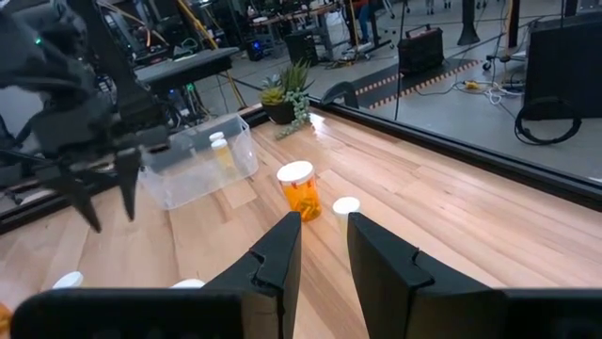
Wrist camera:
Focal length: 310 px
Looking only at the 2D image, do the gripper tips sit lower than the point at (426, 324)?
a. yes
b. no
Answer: b.
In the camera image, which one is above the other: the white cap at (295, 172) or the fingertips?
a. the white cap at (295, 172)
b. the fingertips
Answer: a.
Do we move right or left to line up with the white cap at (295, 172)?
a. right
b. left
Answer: b.
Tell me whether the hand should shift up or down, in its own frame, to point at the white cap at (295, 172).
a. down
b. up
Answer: a.
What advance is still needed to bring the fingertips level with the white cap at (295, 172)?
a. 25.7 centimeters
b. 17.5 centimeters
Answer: a.
